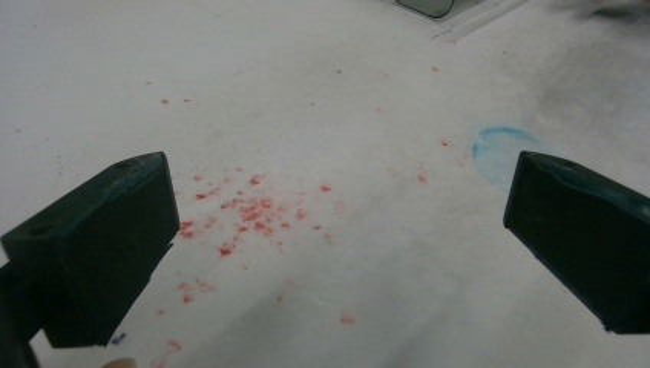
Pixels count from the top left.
Prompt: the depth at the spot at <95, 197>, in millimeters? Number only.
Response: 63

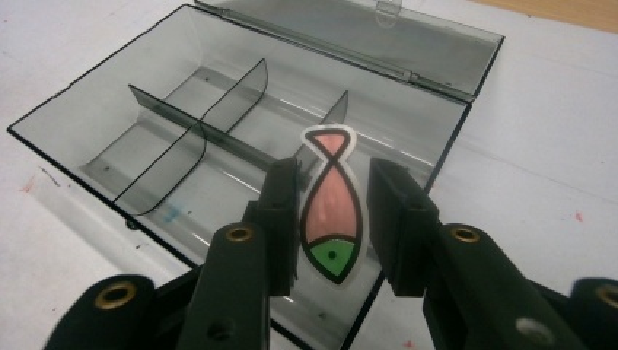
Prompt: the depth at the spot at <373, 305>, in millimeters? Number only.
Response: 140

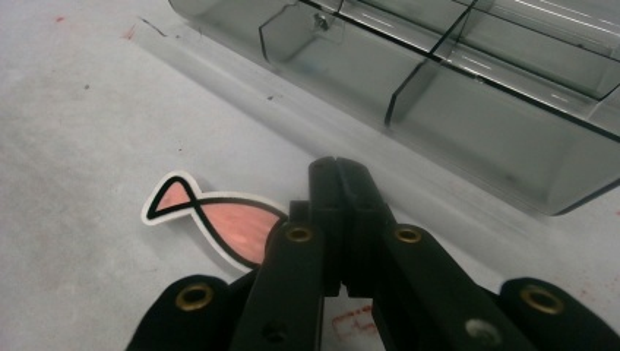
Prompt: the depth at the spot at <72, 297>, in millimeters? Number only.
Response: 98

